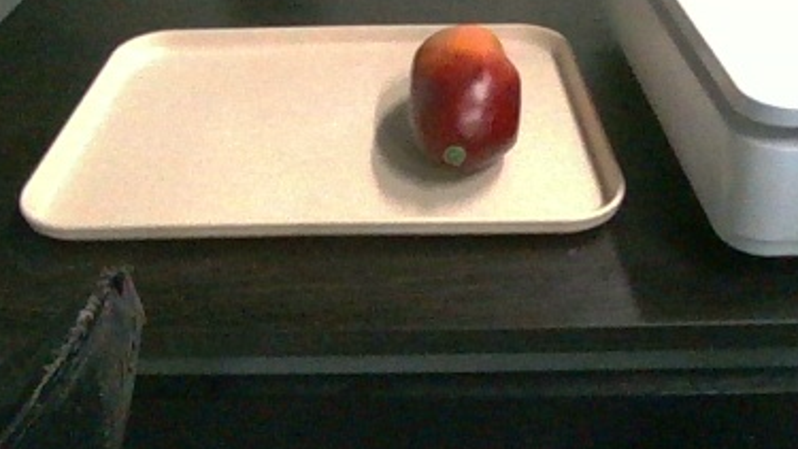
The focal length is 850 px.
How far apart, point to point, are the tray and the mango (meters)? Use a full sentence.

As the crow flies, the tray to the mango is 0.139 meters.

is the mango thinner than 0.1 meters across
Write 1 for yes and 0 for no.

1

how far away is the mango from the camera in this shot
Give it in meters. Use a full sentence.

The mango sits 0.426 meters from the camera.

